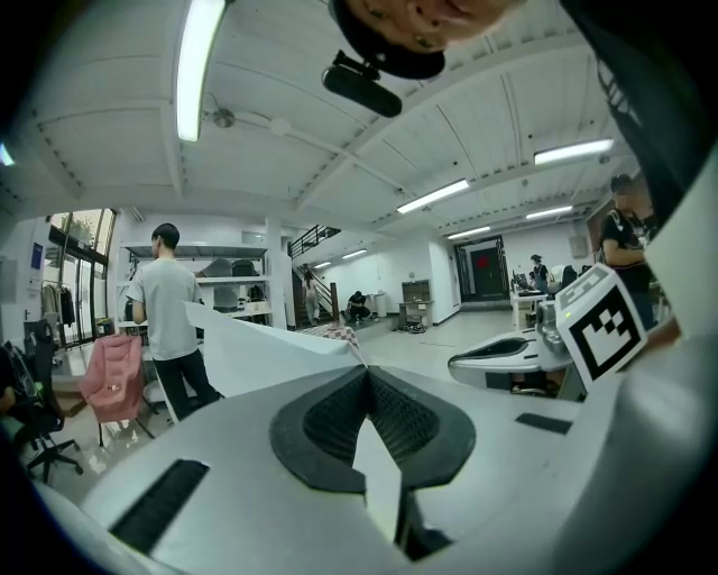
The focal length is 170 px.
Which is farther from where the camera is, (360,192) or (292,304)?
(292,304)

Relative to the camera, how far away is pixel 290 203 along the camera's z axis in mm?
2675

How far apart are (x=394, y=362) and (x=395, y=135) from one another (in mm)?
3074

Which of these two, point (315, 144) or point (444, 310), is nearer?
point (315, 144)

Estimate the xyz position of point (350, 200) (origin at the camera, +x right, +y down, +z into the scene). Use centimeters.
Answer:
(-22.8, -158.3, 293.0)

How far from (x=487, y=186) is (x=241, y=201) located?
4015 millimetres

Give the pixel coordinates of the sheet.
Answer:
[259, 348]

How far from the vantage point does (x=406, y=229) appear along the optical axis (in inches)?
183.51

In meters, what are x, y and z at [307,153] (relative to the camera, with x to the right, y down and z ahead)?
(-0.663, -1.604, 1.684)

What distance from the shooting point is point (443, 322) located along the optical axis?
4.493m

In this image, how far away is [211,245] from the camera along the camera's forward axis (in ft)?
5.042

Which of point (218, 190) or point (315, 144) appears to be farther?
point (218, 190)

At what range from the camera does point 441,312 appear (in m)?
4.509

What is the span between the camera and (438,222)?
425.7 cm

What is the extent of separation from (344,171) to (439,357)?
3140 mm

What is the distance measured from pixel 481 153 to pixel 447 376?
3033mm

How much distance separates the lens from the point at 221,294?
2064 millimetres

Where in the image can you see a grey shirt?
[168,310]

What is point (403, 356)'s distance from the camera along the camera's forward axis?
2672 mm
